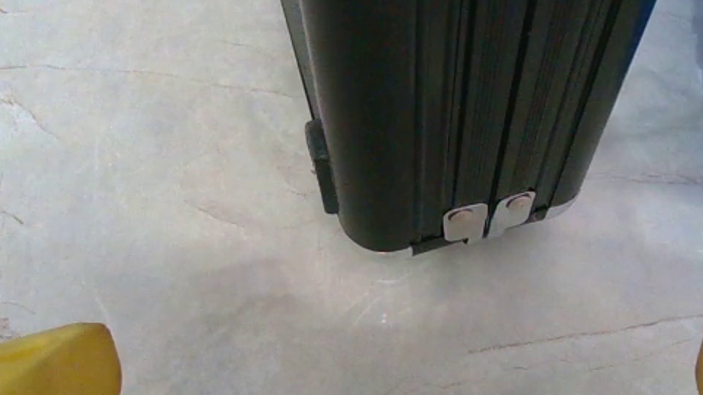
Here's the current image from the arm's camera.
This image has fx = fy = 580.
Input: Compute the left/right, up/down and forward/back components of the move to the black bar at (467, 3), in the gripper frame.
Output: right 9 millimeters, up 52 millimeters and forward 19 millimeters
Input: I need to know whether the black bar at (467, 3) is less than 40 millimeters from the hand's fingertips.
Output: no
